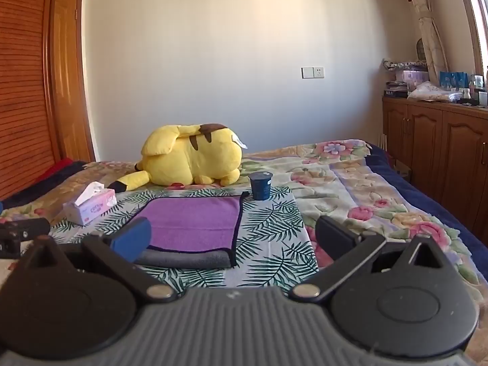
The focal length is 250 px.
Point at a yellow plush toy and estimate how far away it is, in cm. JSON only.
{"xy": [200, 154], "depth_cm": 89.9}
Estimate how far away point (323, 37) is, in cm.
165.8
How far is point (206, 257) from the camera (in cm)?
42.5
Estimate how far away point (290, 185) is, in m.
0.823
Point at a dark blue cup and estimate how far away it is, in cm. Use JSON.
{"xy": [260, 179], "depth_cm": 67.5}
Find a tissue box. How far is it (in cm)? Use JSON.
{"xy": [103, 201], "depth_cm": 65.9}
